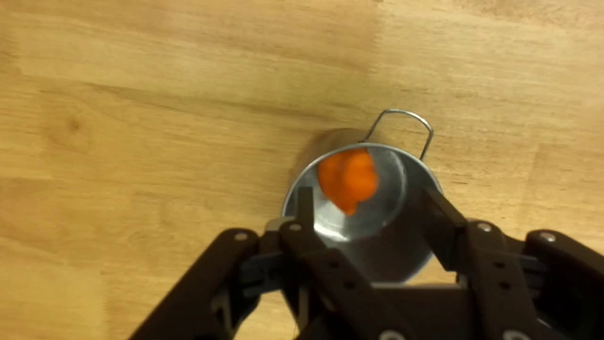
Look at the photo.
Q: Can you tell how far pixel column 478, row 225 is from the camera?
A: 12.7 cm
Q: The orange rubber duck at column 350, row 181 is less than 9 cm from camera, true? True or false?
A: false
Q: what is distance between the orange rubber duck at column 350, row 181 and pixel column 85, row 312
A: 25.9 cm
